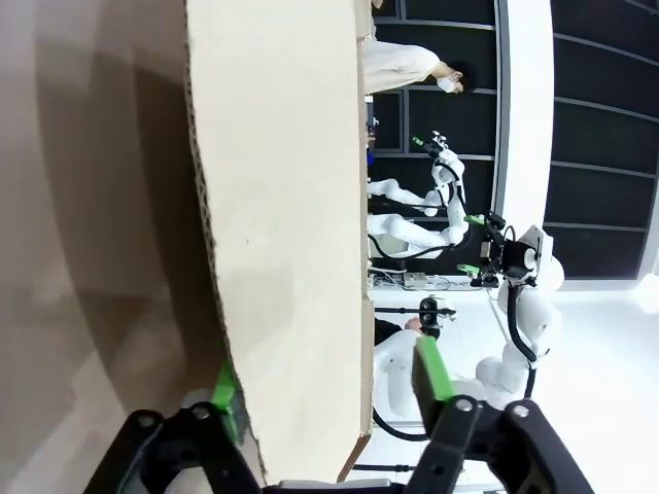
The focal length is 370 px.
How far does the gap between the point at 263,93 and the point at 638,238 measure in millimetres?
6371

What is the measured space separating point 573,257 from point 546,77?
2606 millimetres

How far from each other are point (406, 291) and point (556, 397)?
2.51 m

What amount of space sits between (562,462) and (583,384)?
4103mm

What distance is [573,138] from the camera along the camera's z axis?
3.94 metres

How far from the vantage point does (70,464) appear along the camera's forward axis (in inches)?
3.98

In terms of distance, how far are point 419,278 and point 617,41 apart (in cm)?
443.3

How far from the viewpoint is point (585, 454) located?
7.529 feet

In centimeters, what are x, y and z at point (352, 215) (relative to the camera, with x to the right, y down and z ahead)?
(1.3, -2.1, 20.7)

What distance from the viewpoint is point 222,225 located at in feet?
0.35

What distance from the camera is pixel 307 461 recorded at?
0.611 ft

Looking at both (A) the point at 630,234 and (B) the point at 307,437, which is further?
(A) the point at 630,234

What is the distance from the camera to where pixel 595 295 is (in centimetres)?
438.3

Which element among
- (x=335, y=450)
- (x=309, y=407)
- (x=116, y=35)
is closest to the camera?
(x=116, y=35)

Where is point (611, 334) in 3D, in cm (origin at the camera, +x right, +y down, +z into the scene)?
(347.8, 101.5, 359.0)

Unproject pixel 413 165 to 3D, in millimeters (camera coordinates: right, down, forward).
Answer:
(1088, -1127, 4637)

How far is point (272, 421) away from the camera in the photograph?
0.481 feet

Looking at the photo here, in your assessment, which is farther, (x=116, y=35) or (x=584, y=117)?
(x=584, y=117)

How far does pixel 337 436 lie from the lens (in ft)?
0.75

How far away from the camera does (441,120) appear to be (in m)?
4.25

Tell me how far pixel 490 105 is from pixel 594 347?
3157mm

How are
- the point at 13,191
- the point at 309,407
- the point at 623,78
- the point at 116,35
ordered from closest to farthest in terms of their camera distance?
the point at 13,191 → the point at 116,35 → the point at 309,407 → the point at 623,78

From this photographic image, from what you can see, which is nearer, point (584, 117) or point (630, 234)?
point (584, 117)
